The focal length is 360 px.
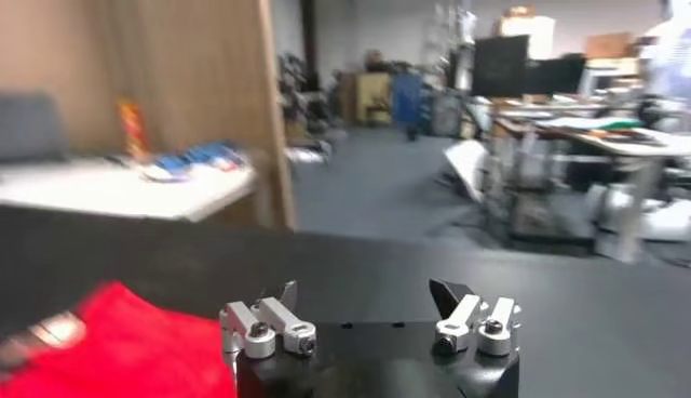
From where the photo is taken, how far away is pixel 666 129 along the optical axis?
145.1cm

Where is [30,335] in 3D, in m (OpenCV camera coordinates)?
(-0.401, 0.164, 0.444)

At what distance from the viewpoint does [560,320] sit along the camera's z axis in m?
0.41

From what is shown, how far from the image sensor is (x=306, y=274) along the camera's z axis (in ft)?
1.86

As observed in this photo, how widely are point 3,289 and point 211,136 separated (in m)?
1.07

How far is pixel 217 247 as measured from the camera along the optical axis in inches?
27.19

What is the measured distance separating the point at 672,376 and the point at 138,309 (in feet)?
1.93

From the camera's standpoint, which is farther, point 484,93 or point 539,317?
point 484,93

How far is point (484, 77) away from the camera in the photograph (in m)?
2.09

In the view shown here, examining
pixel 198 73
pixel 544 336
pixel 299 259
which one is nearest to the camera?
pixel 544 336

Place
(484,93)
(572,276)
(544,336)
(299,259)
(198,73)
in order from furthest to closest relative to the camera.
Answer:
(484,93), (198,73), (299,259), (572,276), (544,336)

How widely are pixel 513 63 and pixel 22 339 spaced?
2211 millimetres

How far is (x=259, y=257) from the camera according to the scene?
0.63 meters

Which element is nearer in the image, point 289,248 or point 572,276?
point 572,276

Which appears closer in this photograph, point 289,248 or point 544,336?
point 544,336

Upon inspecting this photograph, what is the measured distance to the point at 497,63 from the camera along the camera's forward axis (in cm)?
200.7

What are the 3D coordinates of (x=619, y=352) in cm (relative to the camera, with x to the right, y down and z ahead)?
(27.7, 15.1, 36.1)

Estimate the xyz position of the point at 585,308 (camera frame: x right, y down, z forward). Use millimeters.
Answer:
(288, 126, 428)

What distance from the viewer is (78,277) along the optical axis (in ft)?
2.01

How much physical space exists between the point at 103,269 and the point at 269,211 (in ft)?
2.39

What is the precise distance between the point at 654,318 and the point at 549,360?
6.13 inches

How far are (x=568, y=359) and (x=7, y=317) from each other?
0.73 m

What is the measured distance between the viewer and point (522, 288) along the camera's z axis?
479 millimetres
